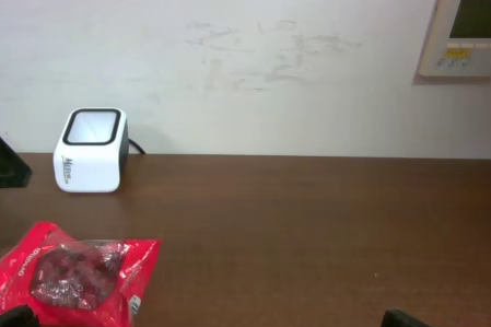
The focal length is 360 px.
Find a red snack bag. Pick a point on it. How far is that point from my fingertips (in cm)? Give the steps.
Where the fingertips would meet: at (206, 325), depth ~ 9.5 cm
Red snack bag: at (80, 279), depth ~ 29.0 cm
Ahead = object depth - fingertip depth = 29.0 - 9.5 = 19.5 cm
Right of the fingertips ~ -10.3 cm
Down from the fingertips ~ 3.4 cm
Total distance = sqrt(ahead**2 + right**2 + down**2) = sqrt(19.5**2 + (-10.3)**2 + 3.4**2) = 22.3 cm
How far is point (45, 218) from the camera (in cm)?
44.7
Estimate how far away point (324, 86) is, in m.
0.564
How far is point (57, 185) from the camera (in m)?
0.525
